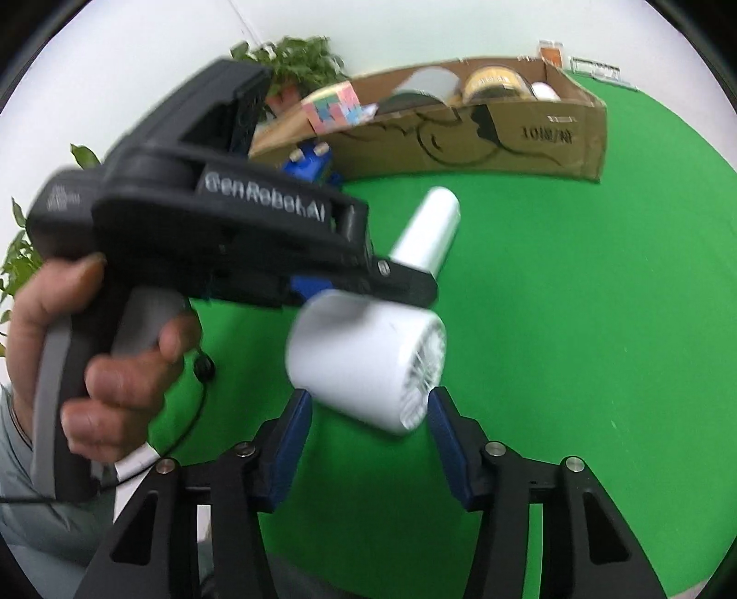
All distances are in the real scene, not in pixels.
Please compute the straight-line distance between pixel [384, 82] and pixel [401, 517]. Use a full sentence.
The segment joining pixel [384, 82] and pixel [401, 517] has a length of 69.0 cm.
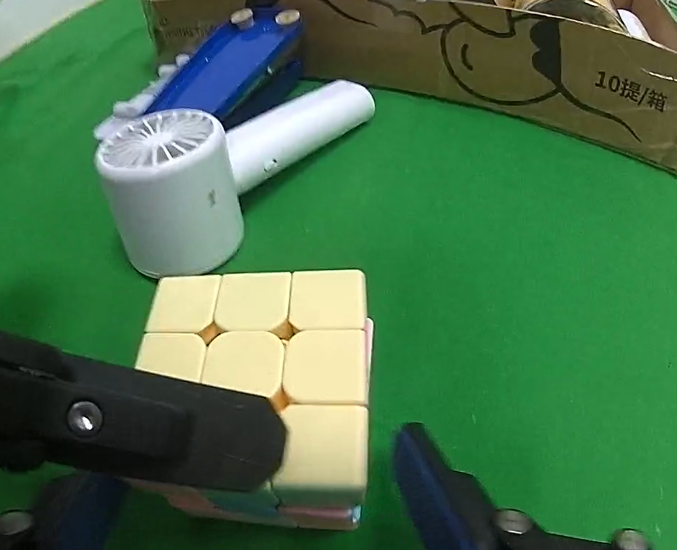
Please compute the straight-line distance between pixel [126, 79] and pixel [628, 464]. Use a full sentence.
The segment joining pixel [126, 79] and pixel [628, 464] has a length of 47.3 cm.
